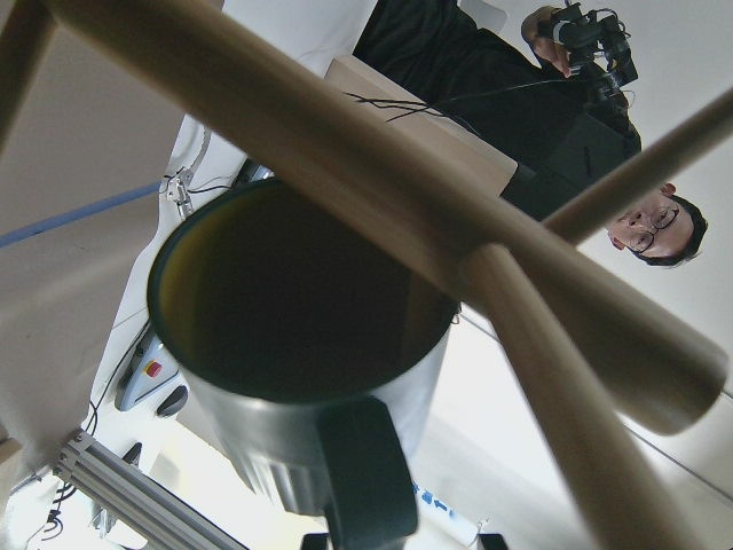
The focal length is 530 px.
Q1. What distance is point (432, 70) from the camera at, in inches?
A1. 46.1 in

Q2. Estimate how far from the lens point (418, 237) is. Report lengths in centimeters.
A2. 11.7 cm

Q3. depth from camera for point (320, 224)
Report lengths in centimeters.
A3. 16.7 cm

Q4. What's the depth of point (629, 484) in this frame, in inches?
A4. 2.5 in

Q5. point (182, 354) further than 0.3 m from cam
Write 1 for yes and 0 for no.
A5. 0

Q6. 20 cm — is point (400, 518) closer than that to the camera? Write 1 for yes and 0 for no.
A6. 1

